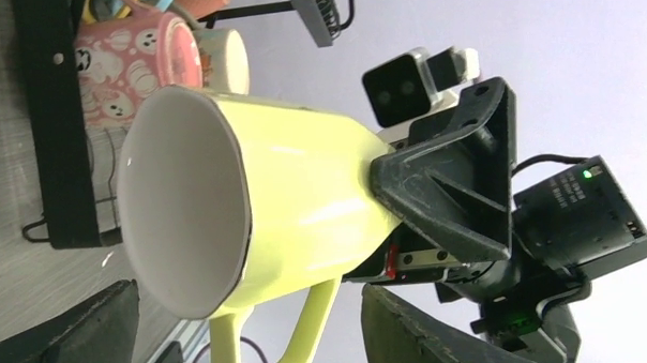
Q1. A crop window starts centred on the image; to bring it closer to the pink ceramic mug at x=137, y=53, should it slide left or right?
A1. Left

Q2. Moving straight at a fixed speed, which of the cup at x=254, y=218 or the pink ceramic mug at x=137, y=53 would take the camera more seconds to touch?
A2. The pink ceramic mug

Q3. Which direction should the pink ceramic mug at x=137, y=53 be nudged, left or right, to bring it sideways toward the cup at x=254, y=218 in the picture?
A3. Right

